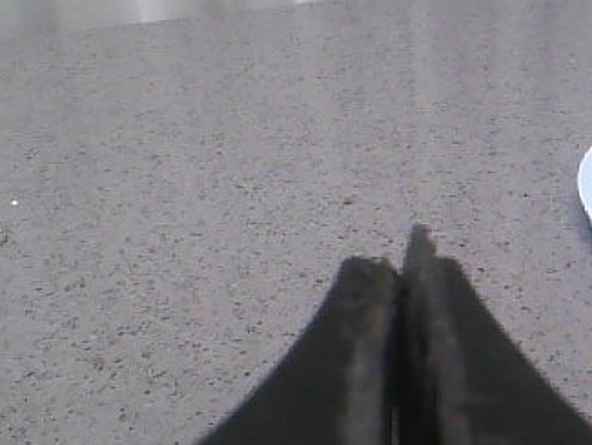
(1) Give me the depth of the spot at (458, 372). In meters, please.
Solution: Around 0.089 m.
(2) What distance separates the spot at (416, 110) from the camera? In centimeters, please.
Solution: Around 57.9 cm.
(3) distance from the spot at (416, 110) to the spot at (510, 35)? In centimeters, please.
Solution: Around 15.0 cm.
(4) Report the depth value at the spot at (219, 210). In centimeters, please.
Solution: Around 50.0 cm.
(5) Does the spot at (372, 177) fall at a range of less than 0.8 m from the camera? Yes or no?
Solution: Yes.
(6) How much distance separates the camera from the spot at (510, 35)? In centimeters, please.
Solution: Around 67.5 cm.
